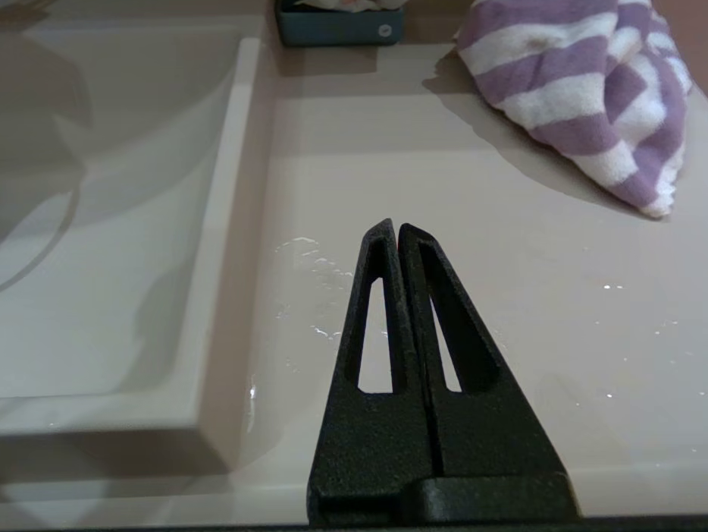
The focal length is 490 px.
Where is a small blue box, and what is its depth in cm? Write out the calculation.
Location: (311, 26)
Endpoints: (277, 16), (402, 16)
Apparent size = 402 - 277 = 125 px
Physical size ≈ 11.0 cm
Depth = focal length * physical size / apparent size = 490 * 11.0 / 125 = 43.1 cm
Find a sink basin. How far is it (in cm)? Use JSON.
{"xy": [71, 136], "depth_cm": 41.1}
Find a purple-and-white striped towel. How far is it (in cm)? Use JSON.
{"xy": [566, 48], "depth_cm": 32.3}
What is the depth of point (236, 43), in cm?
37.2
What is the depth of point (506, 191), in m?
0.344
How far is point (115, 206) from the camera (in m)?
0.381
